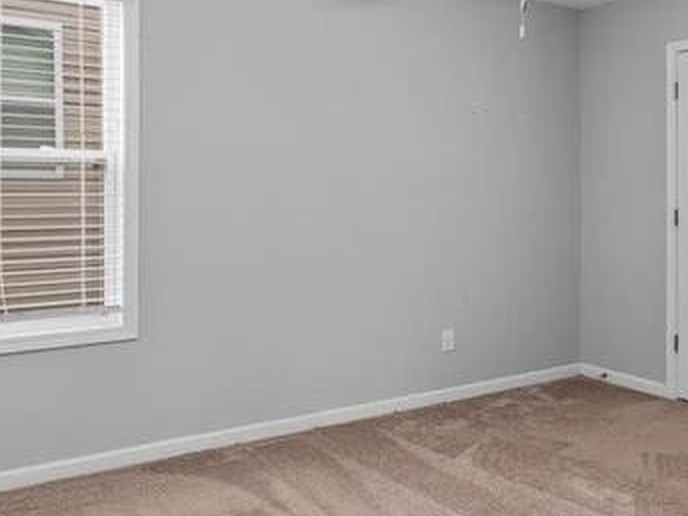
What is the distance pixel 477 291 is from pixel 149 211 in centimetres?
202

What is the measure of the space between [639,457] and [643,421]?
59cm

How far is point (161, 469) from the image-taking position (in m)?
3.68

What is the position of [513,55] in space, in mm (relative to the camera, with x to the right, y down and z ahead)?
(1081, -1302, 4722)

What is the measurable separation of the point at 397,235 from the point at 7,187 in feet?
6.41

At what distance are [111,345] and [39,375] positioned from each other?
0.31 meters

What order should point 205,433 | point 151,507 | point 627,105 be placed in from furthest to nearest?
point 627,105 → point 205,433 → point 151,507

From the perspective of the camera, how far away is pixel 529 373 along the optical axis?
493 centimetres

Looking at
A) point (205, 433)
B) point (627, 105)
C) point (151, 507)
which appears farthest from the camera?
point (627, 105)

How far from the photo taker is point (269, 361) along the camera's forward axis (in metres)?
4.05

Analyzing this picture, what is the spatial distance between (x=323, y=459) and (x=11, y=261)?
163cm

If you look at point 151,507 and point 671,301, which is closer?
point 151,507

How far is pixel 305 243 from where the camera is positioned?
13.5ft

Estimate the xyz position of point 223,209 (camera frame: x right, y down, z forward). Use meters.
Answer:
(-0.58, -0.25, 3.88)

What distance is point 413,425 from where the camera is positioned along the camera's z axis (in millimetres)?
4175

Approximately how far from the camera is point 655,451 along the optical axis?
11.9 feet

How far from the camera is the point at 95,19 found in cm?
359

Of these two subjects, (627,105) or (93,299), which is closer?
(93,299)

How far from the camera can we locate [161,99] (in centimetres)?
369

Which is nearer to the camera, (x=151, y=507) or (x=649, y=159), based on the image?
(x=151, y=507)

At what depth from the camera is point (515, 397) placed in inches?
184

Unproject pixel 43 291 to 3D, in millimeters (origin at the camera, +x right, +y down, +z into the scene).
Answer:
(-1290, 135, 3569)

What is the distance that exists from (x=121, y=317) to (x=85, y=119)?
910mm
